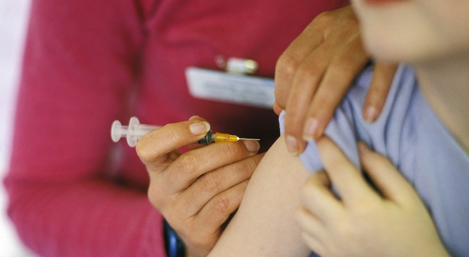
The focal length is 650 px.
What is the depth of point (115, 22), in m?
0.62
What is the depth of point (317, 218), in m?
0.42
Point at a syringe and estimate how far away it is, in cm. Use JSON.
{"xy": [144, 128], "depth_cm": 53.6}
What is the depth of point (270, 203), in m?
0.45
